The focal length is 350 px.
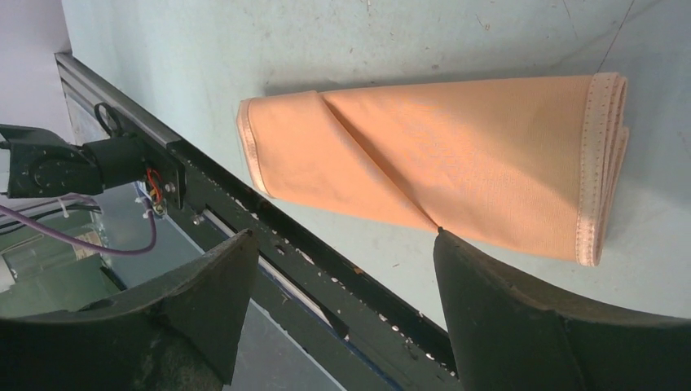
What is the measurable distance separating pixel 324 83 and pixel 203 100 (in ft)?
0.561

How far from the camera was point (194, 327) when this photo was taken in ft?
0.285

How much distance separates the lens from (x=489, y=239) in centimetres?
19.5

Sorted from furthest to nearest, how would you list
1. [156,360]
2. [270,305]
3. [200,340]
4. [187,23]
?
[270,305] > [187,23] > [200,340] > [156,360]

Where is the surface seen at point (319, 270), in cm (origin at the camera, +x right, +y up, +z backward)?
(-2.7, -6.9, -32.5)

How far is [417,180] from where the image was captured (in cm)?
21.6

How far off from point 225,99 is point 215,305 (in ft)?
0.907

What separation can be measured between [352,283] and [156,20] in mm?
338

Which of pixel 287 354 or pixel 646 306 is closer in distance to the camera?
pixel 646 306

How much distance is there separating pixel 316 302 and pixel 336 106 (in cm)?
20.1

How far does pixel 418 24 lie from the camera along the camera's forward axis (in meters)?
0.197

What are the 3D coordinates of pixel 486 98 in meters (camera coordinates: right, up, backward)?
(0.069, 0.048, -0.174)

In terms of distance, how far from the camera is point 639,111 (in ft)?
0.489

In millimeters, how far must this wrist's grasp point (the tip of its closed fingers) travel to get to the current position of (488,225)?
89

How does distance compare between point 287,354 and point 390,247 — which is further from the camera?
point 287,354

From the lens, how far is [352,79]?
236mm

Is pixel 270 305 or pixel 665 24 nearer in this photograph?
pixel 665 24

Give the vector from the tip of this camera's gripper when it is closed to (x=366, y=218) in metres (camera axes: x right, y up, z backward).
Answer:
(0.015, -0.001, -0.119)

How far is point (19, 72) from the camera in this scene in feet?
1.913

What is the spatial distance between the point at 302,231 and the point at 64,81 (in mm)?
596

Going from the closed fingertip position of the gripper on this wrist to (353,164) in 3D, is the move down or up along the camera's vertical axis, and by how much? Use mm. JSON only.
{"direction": "up", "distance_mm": 37}

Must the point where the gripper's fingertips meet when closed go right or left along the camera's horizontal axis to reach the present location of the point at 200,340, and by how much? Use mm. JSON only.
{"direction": "left", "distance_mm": 37}

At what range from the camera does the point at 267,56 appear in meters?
0.280

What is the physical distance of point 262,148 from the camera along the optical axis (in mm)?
280

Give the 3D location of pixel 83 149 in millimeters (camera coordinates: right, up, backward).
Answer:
(-330, 58, -433)

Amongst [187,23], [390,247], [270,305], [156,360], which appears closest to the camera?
[156,360]

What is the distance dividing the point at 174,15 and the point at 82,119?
0.409m
